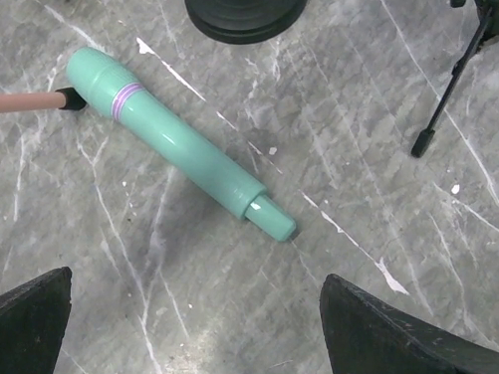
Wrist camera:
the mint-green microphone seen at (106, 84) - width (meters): 0.032
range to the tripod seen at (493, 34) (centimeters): 31.6
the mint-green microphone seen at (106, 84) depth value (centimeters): 35.0
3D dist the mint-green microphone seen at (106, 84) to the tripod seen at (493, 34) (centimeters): 29.9
